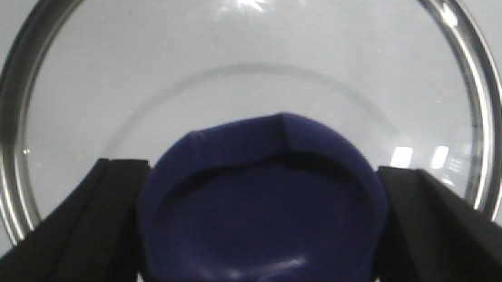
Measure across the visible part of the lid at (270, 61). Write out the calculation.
True span ≈ 17.4 cm
Edge pixels: (2, 75), (488, 50)
Span in the image = √((488 − 2)² + (75 − 50)²) = 487 px
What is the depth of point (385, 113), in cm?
22.1
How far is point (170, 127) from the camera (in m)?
0.222
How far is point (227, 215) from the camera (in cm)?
9.3
